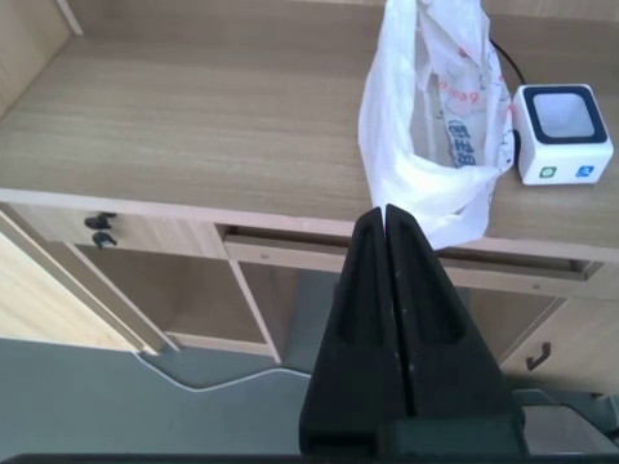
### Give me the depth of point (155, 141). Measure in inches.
Close to 22 in.

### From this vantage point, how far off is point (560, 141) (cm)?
I'd say 46 cm.

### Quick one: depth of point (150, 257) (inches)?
Point (150, 257) sits about 37 in away.

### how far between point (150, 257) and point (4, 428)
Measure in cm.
Close to 60 cm.

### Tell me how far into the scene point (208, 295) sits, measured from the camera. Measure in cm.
Somewhere near 109 cm.

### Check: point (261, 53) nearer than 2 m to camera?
yes

